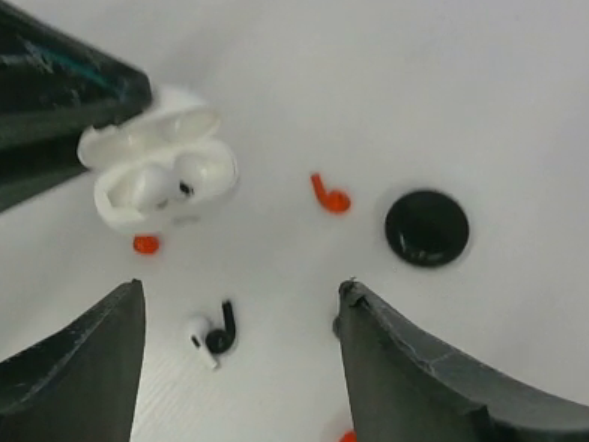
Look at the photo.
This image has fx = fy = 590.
> I'd like the distance from the camera to the surface at 418,41. Give it in cm. Use a full sentence.
The picture puts the surface at 418,41 at a depth of 41.4 cm.
> Need depth of the surface at 388,384 from the camera. Give it in cm. Use a full sentence.
The estimated depth of the surface at 388,384 from the camera is 9.9 cm.
> Has the surface at 216,268 got more than 20 cm of space between it and the camera? (yes/no)
yes
> The surface at 216,268 to the surface at 516,316, how far? Give it in cm. Use a full sentence.
A string stretched from the surface at 216,268 to the surface at 516,316 would measure 18.0 cm.
> Distance of the surface at 90,418 from the lens? Give it in cm. Use a full sentence.
The depth of the surface at 90,418 is 9.2 cm.
